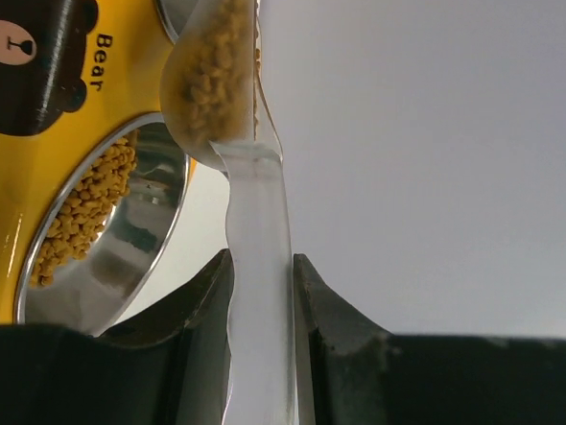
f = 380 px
Estimate the distance between the camera and point (45, 144). I need it in inches. Return JSON. Answer: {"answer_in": 4.9}
distance camera point (521, 239)
I need it in inches. Return JSON. Answer: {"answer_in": 20.5}
How far is point (466, 256) from me, looking through this camera, in inches? Return JSON. Answer: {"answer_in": 23.2}
which is nearer, point (390, 51) or point (437, 296)
Return JSON. Answer: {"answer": "point (390, 51)"}
Point (435, 19) is how far from the camera, in inches? Return JSON. Answer: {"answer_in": 13.8}
Tell me how far it is between point (435, 19) and point (45, 144). I need it in inches. Return JSON. Answer: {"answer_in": 13.8}
camera to point (471, 196) distance pls
I need it in inches. Return JSON. Answer: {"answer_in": 19.5}
